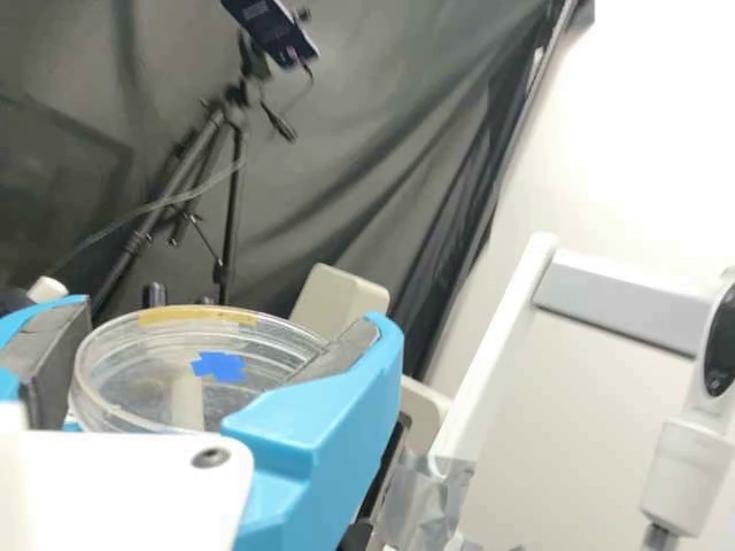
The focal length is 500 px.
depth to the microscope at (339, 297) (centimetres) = 44.0
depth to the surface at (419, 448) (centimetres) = 37.0
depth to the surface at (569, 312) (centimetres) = 36.5
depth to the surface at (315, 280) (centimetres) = 45.6
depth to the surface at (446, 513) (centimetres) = 33.9
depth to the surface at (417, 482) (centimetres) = 34.0
